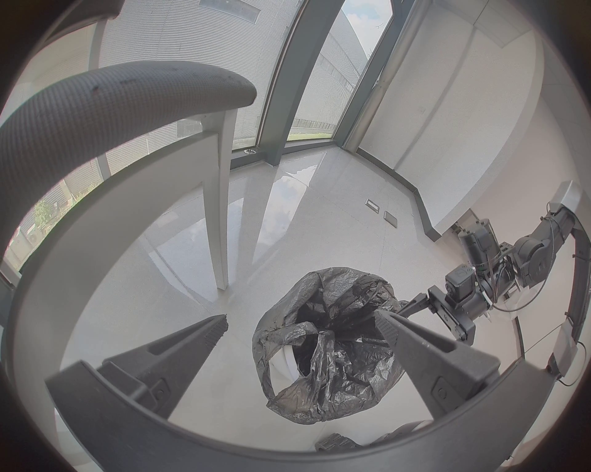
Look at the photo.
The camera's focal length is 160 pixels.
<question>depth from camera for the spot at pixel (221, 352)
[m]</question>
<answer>0.303 meters.</answer>
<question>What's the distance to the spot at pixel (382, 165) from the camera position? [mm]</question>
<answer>2040 millimeters.</answer>
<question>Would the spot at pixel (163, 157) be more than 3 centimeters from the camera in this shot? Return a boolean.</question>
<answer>True</answer>
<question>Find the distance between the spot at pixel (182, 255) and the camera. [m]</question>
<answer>0.414 meters.</answer>
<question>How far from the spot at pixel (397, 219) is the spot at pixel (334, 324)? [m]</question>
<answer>1.137 meters.</answer>
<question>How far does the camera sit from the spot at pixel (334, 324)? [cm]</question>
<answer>28.1 centimeters.</answer>
